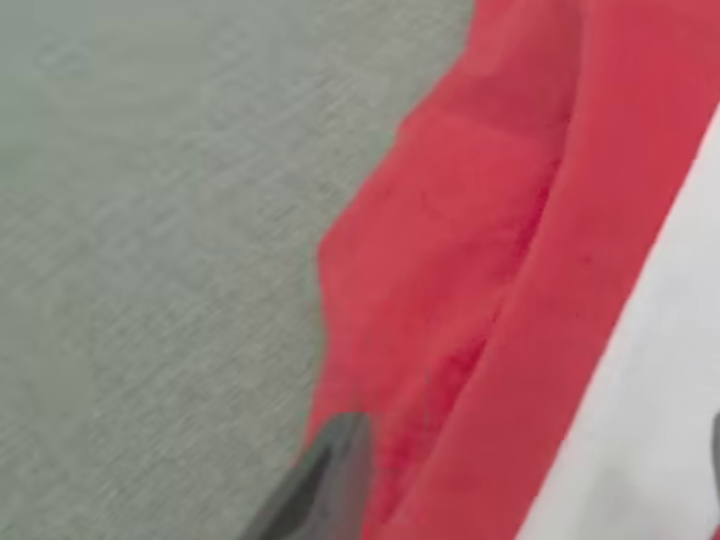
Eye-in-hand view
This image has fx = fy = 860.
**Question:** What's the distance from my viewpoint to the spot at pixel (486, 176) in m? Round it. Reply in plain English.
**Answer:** The range from the camera to the spot at pixel (486, 176) is 0.15 meters.

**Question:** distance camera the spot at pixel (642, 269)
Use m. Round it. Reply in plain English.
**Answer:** The spot at pixel (642, 269) appears at a camera distance of 0.13 meters.

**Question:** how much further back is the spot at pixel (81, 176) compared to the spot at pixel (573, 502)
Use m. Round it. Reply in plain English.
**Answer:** The front-to-back separation from the spot at pixel (573, 502) back to the spot at pixel (81, 176) is 0.13 meters.

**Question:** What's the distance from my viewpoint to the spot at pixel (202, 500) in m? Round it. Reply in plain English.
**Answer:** The image puts the spot at pixel (202, 500) at a depth of 0.18 meters.

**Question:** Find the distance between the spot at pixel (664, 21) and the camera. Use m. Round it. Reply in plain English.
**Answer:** From the viewpoint of this photo, the spot at pixel (664, 21) is 0.16 meters away.

